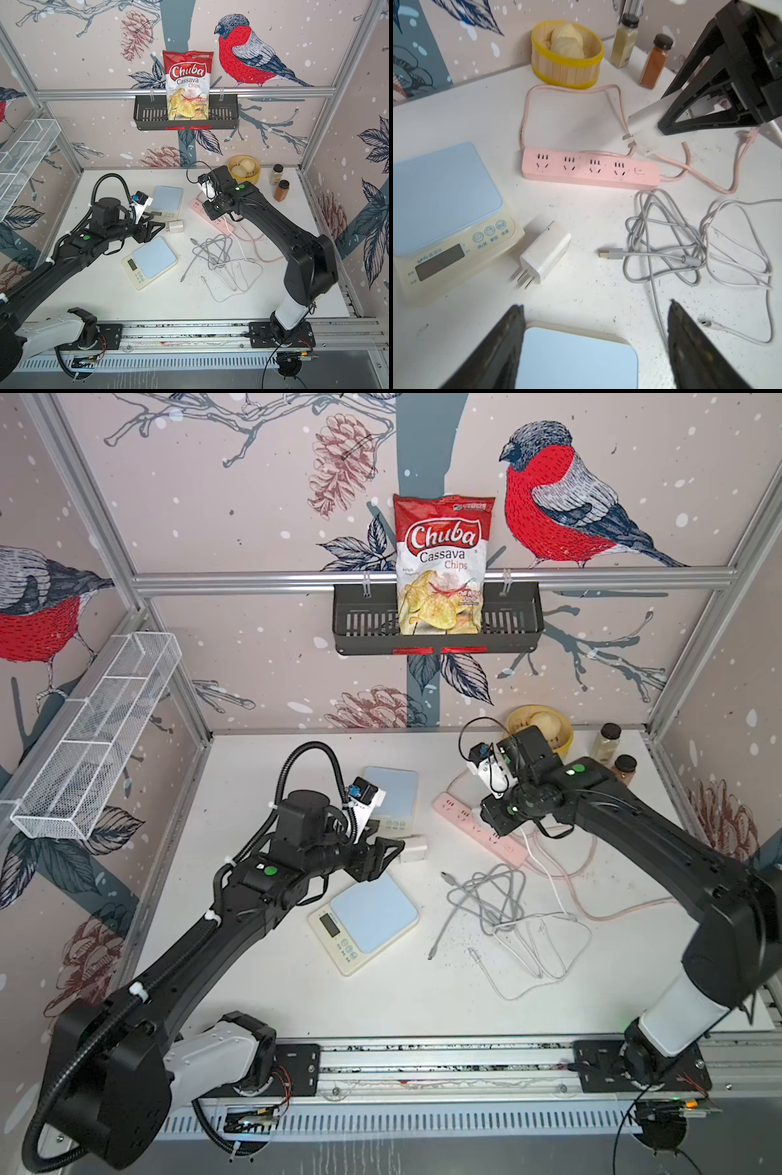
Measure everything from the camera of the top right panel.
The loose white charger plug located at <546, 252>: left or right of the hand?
Left.
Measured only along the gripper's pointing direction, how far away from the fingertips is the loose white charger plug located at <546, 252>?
12.9 cm.
